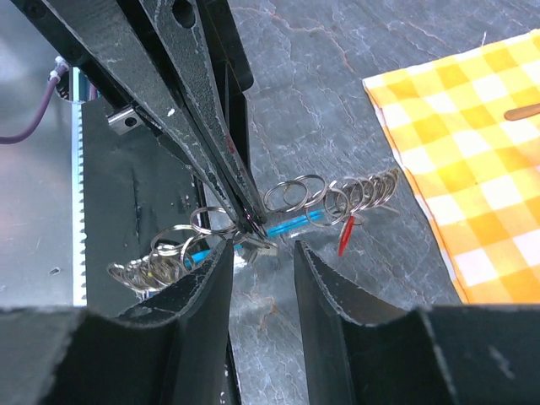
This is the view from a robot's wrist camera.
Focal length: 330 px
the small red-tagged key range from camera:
0.285 meters.
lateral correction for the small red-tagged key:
0.070 meters right.
